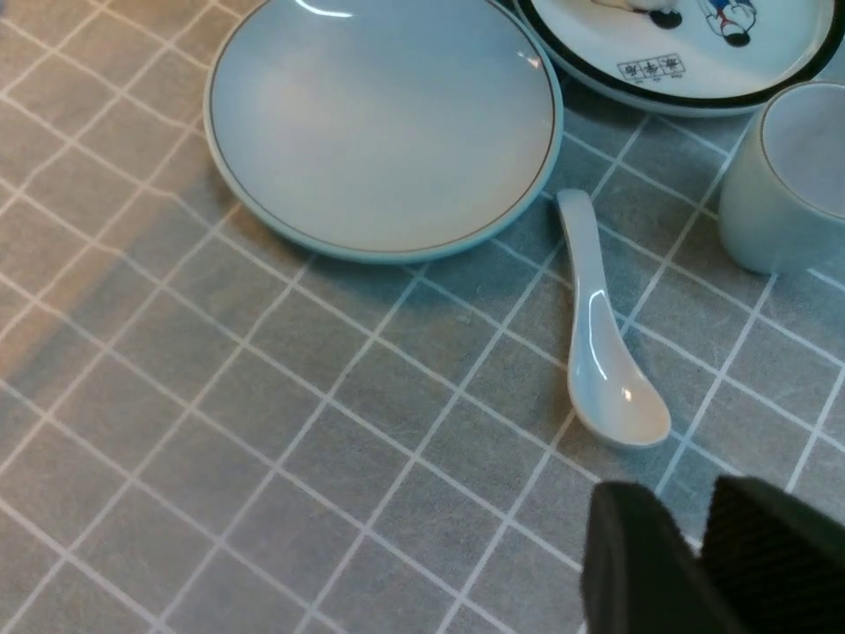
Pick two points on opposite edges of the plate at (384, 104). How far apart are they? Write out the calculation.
Real size ≈ 17.9 cm
Edges: (206, 131), (561, 131)
Size in the image = 561 − 206 = 355 px
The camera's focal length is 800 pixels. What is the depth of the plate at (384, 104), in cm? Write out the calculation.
Distance = focal length × real size ÷ size in the image = 800 × 17.9 ÷ 355 = 40.3 cm
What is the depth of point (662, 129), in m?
0.437
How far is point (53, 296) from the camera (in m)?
0.383
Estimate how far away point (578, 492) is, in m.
0.356
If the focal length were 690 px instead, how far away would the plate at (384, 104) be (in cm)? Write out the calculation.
Distance = focal length × real size ÷ size in the image = 690 × 17.9 ÷ 355 = 34.8 cm
